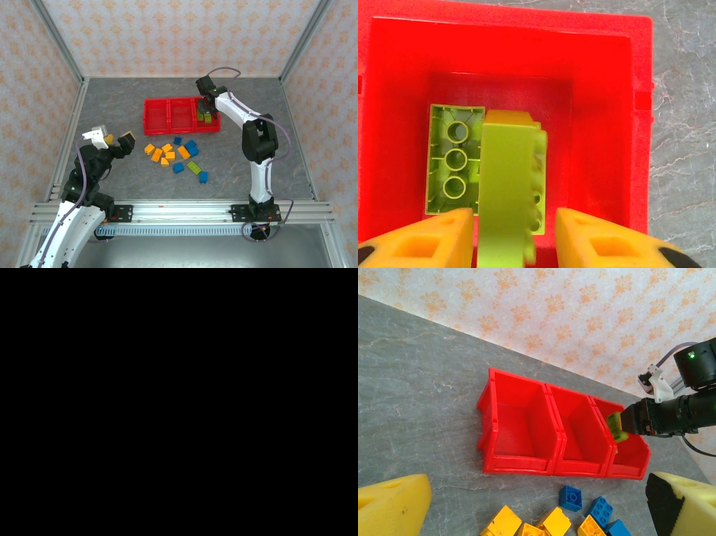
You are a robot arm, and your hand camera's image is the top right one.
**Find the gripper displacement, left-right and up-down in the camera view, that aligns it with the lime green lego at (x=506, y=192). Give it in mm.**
3 millimeters left, 14 millimeters up.

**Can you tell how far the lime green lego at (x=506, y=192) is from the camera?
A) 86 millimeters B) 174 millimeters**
A)

